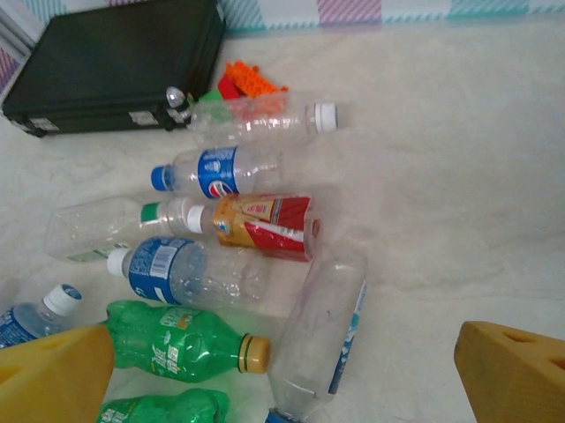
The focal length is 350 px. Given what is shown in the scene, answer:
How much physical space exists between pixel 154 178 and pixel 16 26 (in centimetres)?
54.9

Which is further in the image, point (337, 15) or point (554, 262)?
point (337, 15)

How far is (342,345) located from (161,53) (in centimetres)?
40.7

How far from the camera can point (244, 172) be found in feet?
1.150

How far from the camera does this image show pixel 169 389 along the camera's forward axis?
1.079 feet

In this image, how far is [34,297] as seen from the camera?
41.3cm

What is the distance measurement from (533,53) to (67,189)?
23.75 inches

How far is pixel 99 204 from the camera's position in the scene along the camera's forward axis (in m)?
0.377

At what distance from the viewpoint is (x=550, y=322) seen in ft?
0.908

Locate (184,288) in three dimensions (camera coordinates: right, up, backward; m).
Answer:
(-0.084, -0.068, -0.310)

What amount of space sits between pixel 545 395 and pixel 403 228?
11.19 inches

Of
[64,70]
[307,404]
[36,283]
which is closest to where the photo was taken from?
[307,404]

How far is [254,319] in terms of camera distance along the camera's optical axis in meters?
0.337

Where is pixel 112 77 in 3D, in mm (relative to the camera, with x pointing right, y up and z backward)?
(-216, 177, -448)

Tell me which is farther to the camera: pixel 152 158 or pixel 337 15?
pixel 337 15

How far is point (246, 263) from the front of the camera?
0.303 meters

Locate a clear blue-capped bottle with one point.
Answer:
(322,330)

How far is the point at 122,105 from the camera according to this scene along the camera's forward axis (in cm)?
43.1
